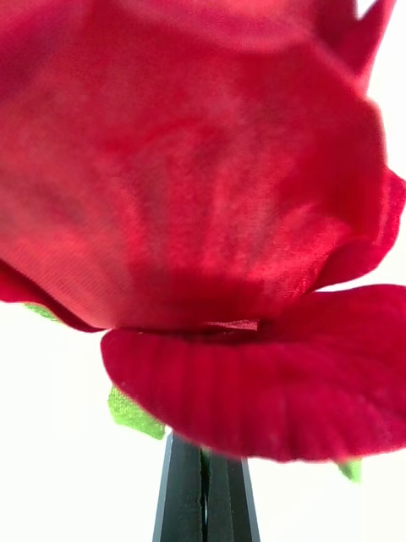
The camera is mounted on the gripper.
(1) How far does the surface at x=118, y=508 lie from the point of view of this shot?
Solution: 0.243 m.
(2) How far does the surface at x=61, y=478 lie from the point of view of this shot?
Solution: 0.220 m.
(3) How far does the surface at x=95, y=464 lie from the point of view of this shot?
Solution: 0.226 m.
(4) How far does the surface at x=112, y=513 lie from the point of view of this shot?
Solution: 0.242 m.
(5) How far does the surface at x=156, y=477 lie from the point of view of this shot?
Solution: 0.248 m.
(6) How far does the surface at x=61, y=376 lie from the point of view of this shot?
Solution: 0.204 m.
